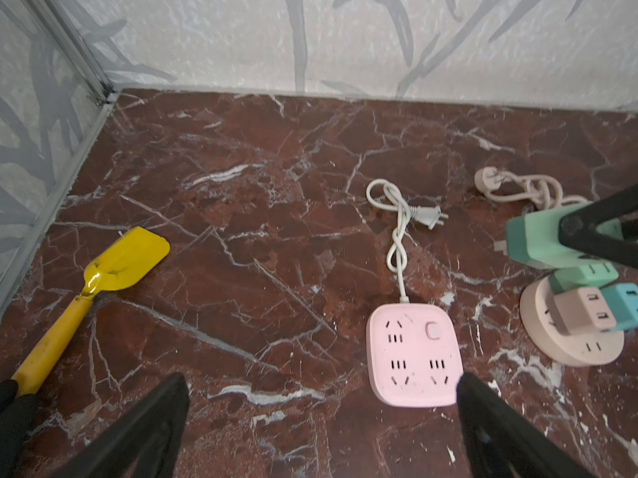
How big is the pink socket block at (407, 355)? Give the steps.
Real size ≈ 10.2 cm
Endpoints: (367, 357), (459, 353)
Size in the image = sqrt((459 - 367)^2 + (357 - 353)^2) = 92 px
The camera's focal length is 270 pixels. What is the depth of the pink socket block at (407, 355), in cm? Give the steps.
Depth = focal length * real size / size in the image = 270 * 10.2 / 92 = 29.9 cm
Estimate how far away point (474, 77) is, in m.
0.527
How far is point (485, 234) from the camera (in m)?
0.400
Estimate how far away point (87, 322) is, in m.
0.320
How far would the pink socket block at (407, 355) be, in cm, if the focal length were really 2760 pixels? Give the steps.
Depth = focal length * real size / size in the image = 2760 * 10.2 / 92 = 306.0 cm
